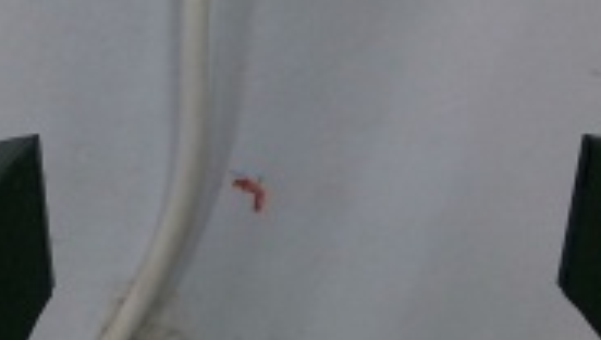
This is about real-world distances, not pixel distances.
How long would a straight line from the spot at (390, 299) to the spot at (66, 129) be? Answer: I get 0.104 metres.
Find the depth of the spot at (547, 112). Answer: Somewhere near 0.201 metres.
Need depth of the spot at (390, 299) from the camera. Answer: The spot at (390, 299) sits about 0.208 metres away.
